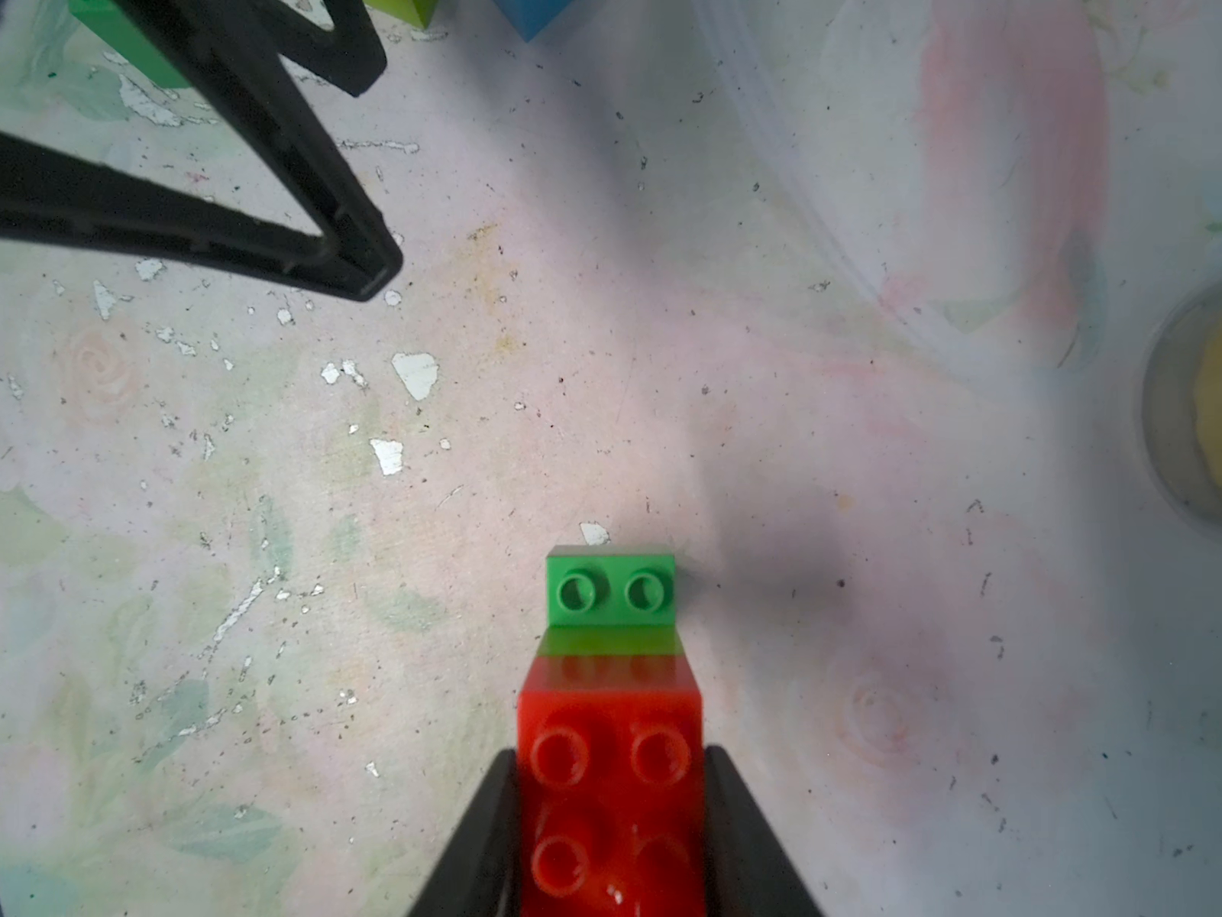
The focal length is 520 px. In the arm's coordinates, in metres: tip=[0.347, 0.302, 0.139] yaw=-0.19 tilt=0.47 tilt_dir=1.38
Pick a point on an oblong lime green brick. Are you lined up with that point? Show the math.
Oblong lime green brick: pixel (609, 587)
Spot straight below the gripper: (602, 767)
Gap right in the image ≈ 0.002 m
Gap up in the image ≈ 0.028 m
Image right, in the arm's axes = (cos(yaw), sin(yaw)) = (cos(-0.19), sin(-0.19)) = (0.982, -0.189)
Image up, in the arm's axes = (-sin(yaw), cos(yaw)) = (0.189, 0.982)
Move = gap right × image right + gap up × image up = 0.002 × (0.982, -0.189) + 0.028 × (0.189, 0.982) = (0.007, 0.027) m
New position = tip + move = (0.347, 0.302) + (0.007, 0.027) = (0.354, 0.329) m
Length of the move = √(0.007² + 0.027²) = 0.028 m
Lined up (within 0.02 m)? 0.028 ≥ 0.02, so no
